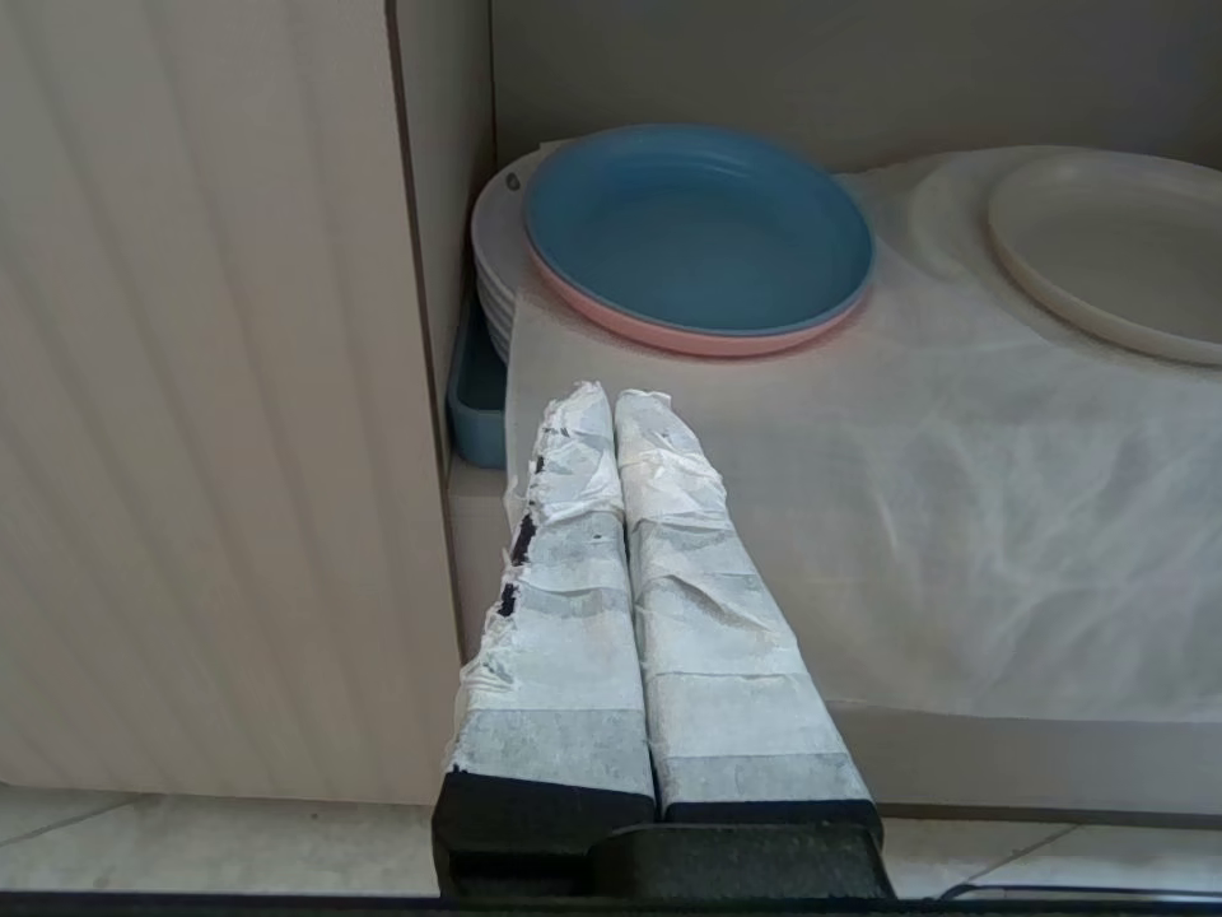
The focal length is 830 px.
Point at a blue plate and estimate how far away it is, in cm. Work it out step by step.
Pixel: (690, 224)
Edges: (525, 200), (873, 258)
Size in the image = sqrt((873 - 525)^2 + (258 - 200)^2) = 353 px
Physical size ≈ 18.9 cm
Distance = focal length * physical size / size in the image = 830 * 18.9 / 353 = 44.4 cm
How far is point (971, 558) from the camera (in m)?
0.429
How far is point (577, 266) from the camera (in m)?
0.430
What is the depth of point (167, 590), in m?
0.452
